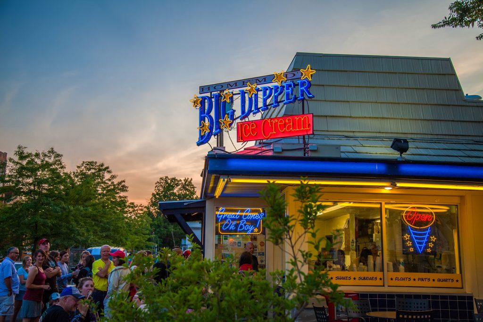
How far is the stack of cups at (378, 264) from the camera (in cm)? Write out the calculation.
Edges: (379, 256), (378, 271)
Actual span ≈ 32.5 cm
Span in pixels = √((379 - 378)² + (271 - 256)²) = 15 px
Focal length ≈ 430 px
Depth = focal length × actual span / span in pixels = 430 × 32.5 / 15 = 931.7 cm
